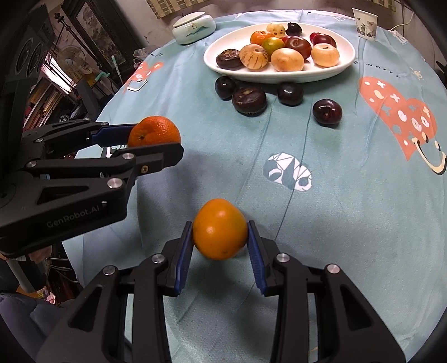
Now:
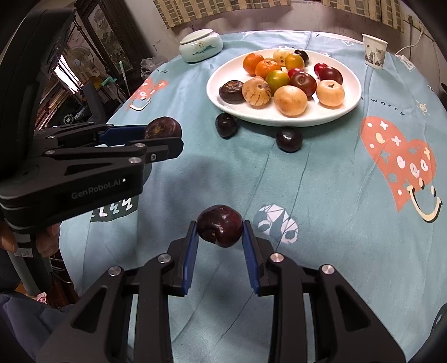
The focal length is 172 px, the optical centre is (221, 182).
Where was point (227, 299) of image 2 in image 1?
[242, 260]
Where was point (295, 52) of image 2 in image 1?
[288, 24]
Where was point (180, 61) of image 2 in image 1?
[174, 44]
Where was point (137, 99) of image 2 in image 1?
[133, 81]
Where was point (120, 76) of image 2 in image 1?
[113, 70]
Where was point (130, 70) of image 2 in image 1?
[123, 63]
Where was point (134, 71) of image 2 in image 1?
[127, 64]
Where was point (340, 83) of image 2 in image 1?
[334, 46]
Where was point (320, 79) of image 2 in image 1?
[314, 43]
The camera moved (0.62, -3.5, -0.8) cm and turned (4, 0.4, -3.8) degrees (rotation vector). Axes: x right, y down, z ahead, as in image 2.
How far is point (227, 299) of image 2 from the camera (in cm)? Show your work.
In image 1: (242, 260)
Lens distortion: too large to triangulate
Estimated depth ≈ 13.2 cm
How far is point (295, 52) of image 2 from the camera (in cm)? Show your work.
In image 1: (288, 24)
Lens distortion: too large to triangulate
Estimated depth ≈ 24.2 cm
